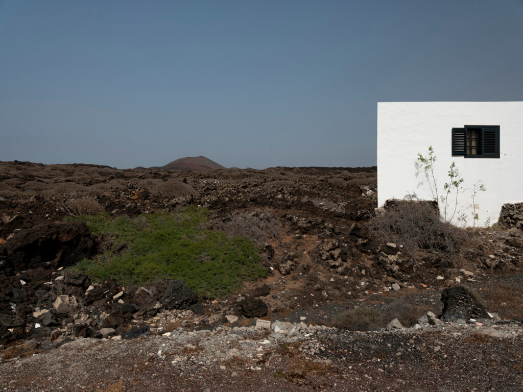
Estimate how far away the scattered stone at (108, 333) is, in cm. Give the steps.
Endpoints: (100, 333), (115, 330)
Real span ≈ 24.1 cm
Apparent span = √((115 − 100)² + (333 − 330)²) = 15 px
Focal length ≈ 330 px
Distance = focal length × real span ÷ apparent span = 330 × 24.1 ÷ 15 = 530.2 cm
